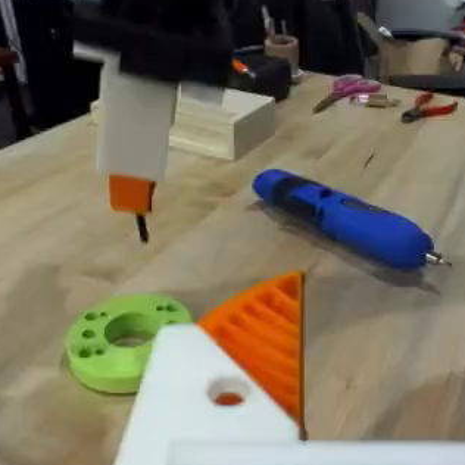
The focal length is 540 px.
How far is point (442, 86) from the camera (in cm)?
112.5
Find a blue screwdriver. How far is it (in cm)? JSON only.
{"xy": [373, 230], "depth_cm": 47.8}
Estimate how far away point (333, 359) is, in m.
0.393
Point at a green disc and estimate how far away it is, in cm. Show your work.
Position in the image: (111, 336)
Edge pixels: (83, 383), (155, 294)
Size in pixels = √((155 − 83)² + (383 − 294)²) = 114 px
Physical size ≈ 8.5 cm
Depth = focal length × physical size / size in pixels = 540 × 8.5 / 114 = 40.3 cm
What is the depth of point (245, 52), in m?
0.875
